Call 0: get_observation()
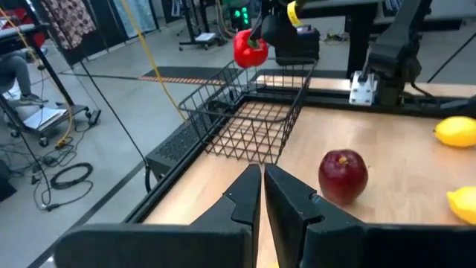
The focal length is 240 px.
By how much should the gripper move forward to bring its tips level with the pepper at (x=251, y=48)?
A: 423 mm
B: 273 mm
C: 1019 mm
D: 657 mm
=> A
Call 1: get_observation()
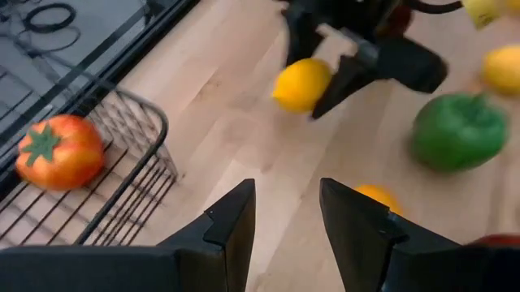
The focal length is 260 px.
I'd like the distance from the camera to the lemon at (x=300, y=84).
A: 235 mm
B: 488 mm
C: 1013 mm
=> A
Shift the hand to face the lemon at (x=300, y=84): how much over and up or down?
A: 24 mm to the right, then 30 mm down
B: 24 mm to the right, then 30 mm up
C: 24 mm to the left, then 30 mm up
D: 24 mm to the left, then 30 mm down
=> B
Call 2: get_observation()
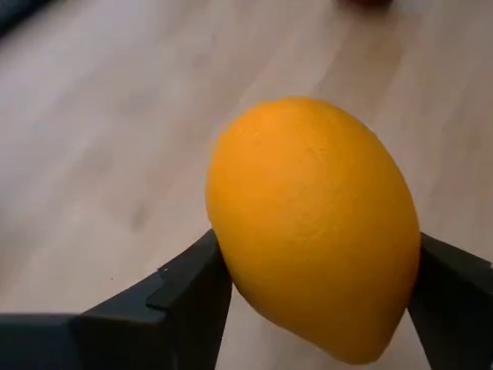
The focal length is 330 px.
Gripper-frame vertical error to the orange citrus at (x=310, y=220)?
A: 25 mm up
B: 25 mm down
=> A
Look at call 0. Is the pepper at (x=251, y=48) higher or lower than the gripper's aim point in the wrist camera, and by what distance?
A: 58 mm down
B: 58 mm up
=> B
